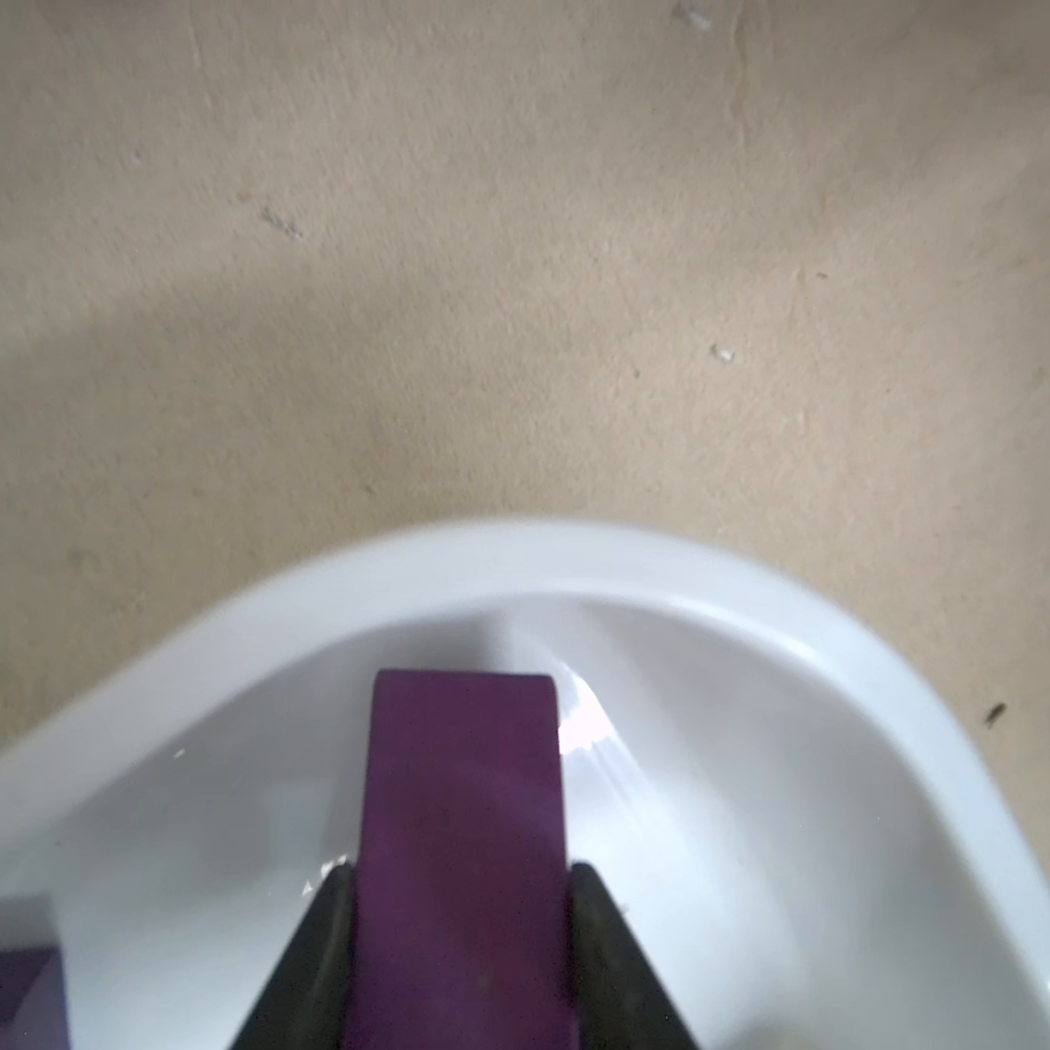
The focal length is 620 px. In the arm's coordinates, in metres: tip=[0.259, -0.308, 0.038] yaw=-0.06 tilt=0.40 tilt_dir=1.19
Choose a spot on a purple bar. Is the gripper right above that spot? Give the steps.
Purple bar: at (460, 1007)
Spot straight below the gripper: (465, 890)
Gap right in the image: about -0.004 m
Gap up in the image: about -0.002 m
Image right, in the arm's axes = (cos(yaw), sin(yaw)) = (cos(-0.06), sin(-0.06)) = (0.998, -0.060)
Image up, in the arm's axes = (-sin(yaw), cos(yaw)) = (0.060, 0.998)
Move = gap right * image right + gap up * image up = -0.004 * (0.998, -0.060) + (-0.002) * (0.060, 0.998) = (-0.004, -0.002) m
Goal = tip + move = (0.259, -0.308) + (-0.004, -0.002) = (0.255, -0.310) m
Distance to move = sqrt((-0.004)^2 + (-0.002)^2) = 0.004 m
Lined up (within 0.02 m)? 0.004 < 0.02, so yes
